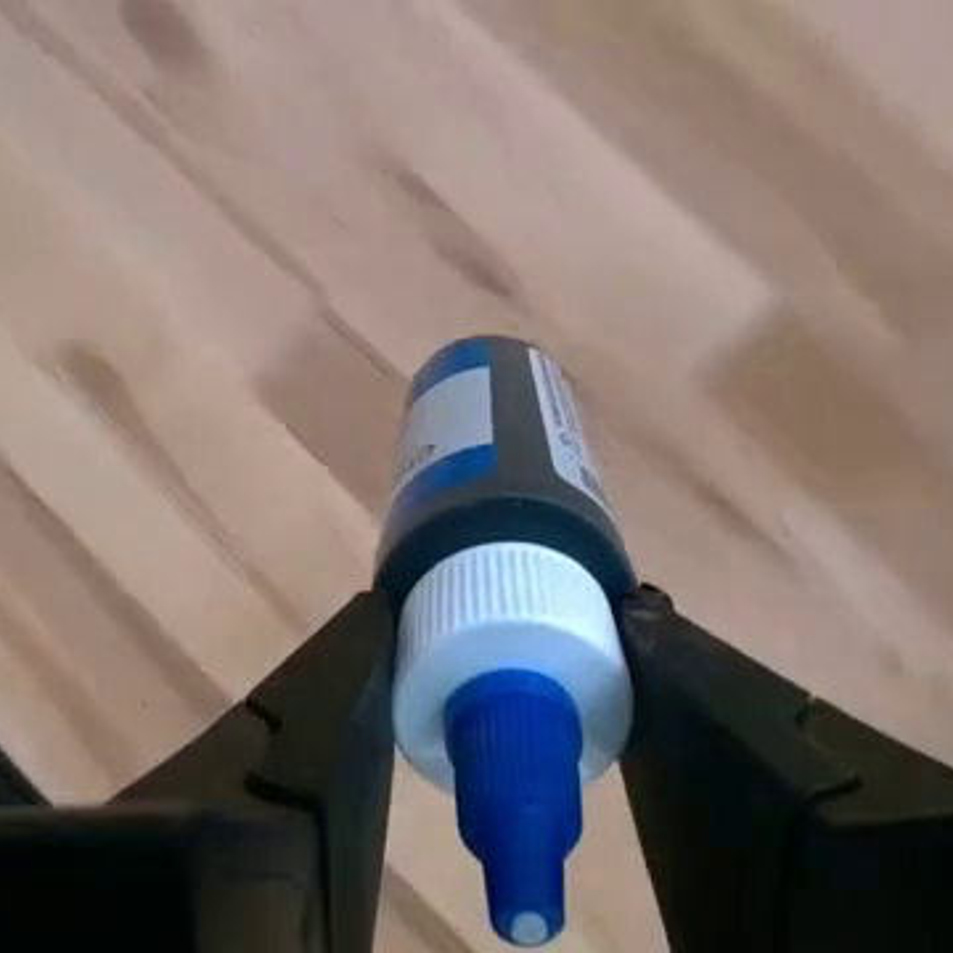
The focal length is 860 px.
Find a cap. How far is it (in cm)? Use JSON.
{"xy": [509, 716], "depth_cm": 8.4}
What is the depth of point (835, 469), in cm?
23.4
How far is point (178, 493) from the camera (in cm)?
29.1
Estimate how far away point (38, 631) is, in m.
0.315
